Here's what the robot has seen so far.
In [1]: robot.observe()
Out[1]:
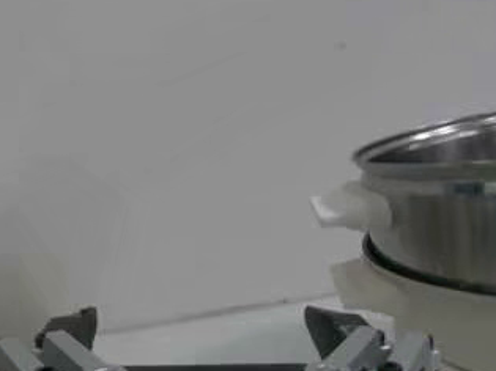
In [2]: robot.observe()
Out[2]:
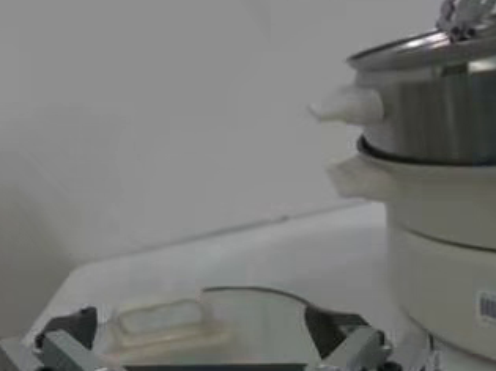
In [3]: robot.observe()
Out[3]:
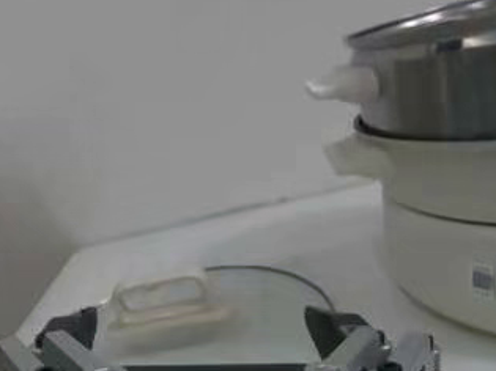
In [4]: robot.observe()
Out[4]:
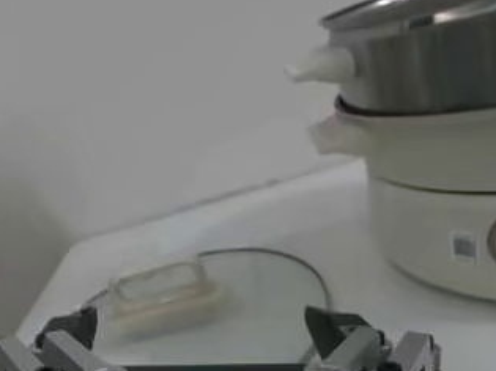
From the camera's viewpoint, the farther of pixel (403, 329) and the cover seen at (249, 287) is the cover seen at (249, 287).
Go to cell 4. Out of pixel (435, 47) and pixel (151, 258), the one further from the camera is pixel (151, 258).
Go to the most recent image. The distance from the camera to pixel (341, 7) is 73.0 centimeters.
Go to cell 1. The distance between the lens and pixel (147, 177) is 71.0 centimeters.
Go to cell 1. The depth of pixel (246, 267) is 72.9 centimeters.
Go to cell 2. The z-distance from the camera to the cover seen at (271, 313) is 50.5 centimeters.
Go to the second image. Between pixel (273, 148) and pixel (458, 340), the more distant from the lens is pixel (273, 148).
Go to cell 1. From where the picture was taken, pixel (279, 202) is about 71.8 centimeters away.
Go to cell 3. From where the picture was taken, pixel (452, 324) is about 40.9 centimeters away.
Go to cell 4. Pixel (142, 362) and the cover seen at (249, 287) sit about 12.9 centimeters from each other.
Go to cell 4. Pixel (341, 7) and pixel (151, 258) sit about 42.1 centimeters from each other.
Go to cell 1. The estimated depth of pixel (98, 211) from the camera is 71.4 centimeters.
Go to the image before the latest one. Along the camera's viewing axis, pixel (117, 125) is 75.0 centimeters out.
